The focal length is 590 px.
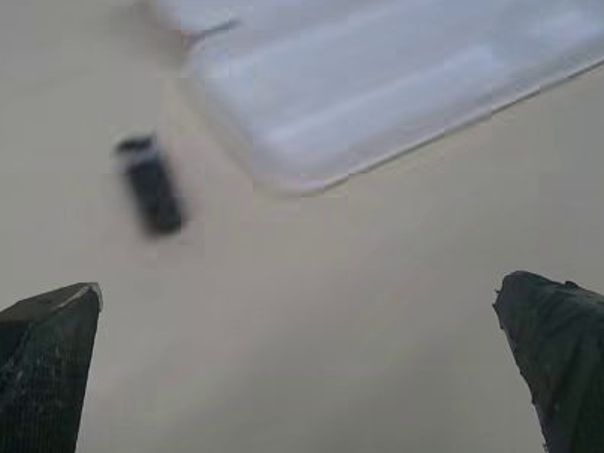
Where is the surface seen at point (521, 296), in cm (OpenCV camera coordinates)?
(3.6, 1.2, 9.9)

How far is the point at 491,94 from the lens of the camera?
0.270m

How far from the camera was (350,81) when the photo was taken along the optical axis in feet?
0.890

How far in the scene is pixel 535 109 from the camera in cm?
26.5

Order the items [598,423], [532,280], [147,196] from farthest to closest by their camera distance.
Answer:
[147,196]
[532,280]
[598,423]

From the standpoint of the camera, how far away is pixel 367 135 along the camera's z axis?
0.250 m

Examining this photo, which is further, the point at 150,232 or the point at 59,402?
the point at 150,232

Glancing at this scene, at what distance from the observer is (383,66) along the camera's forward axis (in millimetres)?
279

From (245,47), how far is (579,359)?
0.235m

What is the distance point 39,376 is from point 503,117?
23.3cm

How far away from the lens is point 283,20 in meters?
0.298

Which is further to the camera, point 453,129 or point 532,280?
point 453,129

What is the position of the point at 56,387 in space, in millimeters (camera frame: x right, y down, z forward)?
(-34, 22, 77)

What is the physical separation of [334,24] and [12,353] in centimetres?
26.2

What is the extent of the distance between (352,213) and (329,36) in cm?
11.0

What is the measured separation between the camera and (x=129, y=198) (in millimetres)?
222

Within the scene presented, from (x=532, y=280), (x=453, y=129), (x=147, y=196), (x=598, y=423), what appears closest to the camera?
(x=598, y=423)

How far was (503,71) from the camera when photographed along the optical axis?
0.921 feet

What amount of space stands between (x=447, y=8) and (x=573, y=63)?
0.222 ft

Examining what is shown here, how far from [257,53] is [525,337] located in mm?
216

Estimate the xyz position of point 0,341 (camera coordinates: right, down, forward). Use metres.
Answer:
(-0.037, 0.014, 0.070)

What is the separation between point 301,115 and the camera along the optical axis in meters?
0.256
